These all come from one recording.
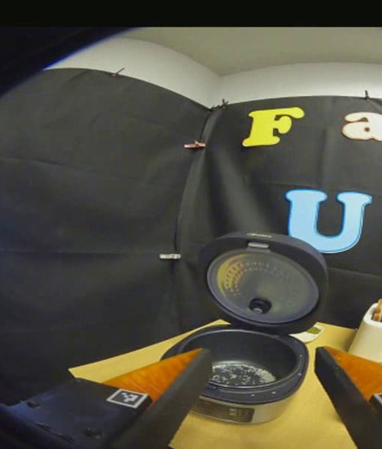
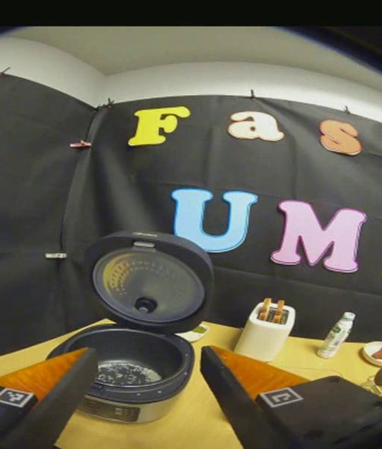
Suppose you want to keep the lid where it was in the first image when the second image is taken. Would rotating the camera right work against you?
yes
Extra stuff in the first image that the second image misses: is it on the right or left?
left
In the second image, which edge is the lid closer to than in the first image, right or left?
left
